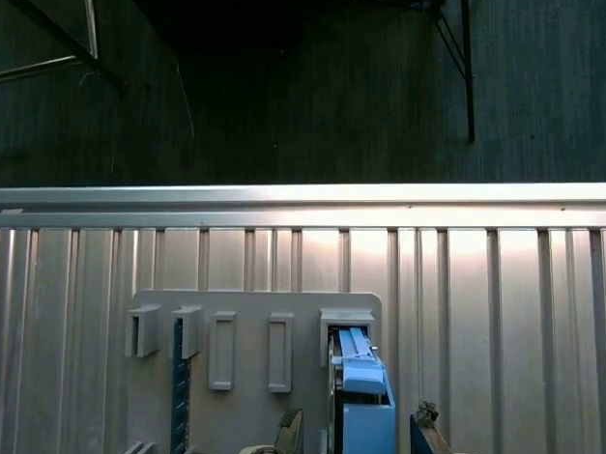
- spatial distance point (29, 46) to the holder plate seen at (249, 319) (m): 1.447
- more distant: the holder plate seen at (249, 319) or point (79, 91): point (79, 91)
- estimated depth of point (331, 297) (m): 0.305
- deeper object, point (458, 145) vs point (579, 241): point (458, 145)
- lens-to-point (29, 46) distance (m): 1.255
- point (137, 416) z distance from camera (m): 0.309
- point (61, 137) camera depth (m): 1.195
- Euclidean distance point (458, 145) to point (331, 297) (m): 0.926
